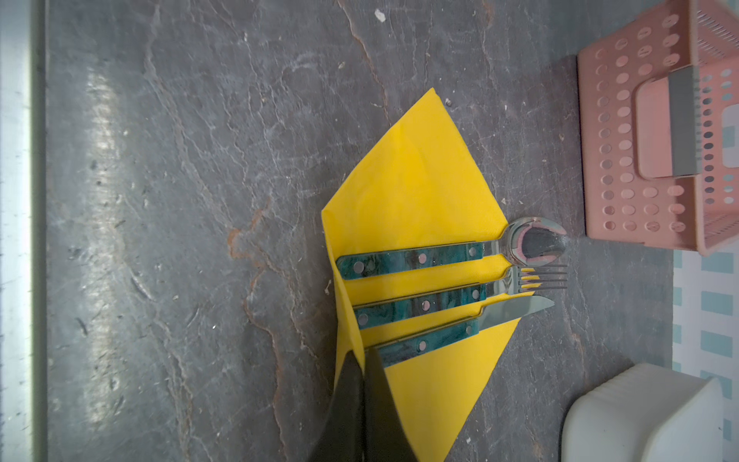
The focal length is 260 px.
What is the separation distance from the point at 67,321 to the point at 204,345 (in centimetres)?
5.0

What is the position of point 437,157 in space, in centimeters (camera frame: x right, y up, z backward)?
(5.4, 4.3, -18.9)

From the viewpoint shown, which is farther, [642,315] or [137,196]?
[642,315]

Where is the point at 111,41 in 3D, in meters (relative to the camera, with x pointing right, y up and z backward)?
(-0.107, 0.071, -0.109)

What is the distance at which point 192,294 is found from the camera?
12.2 cm

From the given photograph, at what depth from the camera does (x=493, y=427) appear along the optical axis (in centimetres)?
22.2

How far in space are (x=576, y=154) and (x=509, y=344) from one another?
0.206m

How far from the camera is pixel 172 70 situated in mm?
119

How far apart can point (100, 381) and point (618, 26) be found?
0.567 m

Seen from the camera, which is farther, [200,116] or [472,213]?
[472,213]

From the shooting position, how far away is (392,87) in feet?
0.571

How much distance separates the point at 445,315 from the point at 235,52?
0.199m

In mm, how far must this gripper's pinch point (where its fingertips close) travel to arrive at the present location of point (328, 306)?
62

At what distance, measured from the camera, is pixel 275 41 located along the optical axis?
0.458ft

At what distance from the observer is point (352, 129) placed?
0.160m

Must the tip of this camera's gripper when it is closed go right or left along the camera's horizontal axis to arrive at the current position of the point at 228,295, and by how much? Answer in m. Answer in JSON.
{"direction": "left", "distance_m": 0.066}

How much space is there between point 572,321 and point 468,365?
163 mm

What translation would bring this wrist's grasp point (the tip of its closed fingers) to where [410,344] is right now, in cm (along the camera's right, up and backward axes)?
(3.2, -2.6, -7.7)

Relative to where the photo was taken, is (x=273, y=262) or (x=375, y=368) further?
(x=273, y=262)

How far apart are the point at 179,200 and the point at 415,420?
195mm

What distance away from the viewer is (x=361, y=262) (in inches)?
6.16

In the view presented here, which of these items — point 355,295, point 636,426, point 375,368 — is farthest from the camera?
point 636,426

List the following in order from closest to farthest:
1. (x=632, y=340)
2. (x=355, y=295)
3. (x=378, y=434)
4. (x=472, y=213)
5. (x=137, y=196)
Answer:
(x=378, y=434) → (x=137, y=196) → (x=355, y=295) → (x=472, y=213) → (x=632, y=340)

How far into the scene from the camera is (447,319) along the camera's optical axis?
19.1 centimetres

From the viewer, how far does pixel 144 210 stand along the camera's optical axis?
0.114m

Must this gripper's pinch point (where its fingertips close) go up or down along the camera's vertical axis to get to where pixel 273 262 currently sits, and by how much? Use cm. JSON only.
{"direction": "up", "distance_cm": 3.0}

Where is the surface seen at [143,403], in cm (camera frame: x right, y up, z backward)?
(-9.7, -7.5, -11.4)
